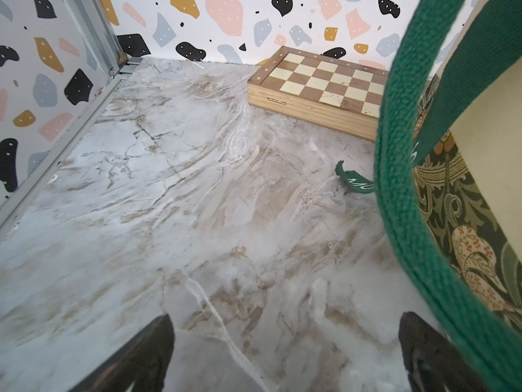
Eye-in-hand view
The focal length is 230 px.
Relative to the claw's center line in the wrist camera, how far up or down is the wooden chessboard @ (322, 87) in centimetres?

7.4 centimetres up.

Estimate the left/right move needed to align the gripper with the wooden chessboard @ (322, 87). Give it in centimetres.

4.3 centimetres right.

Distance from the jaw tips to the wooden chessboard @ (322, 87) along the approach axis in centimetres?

24.7 centimetres.

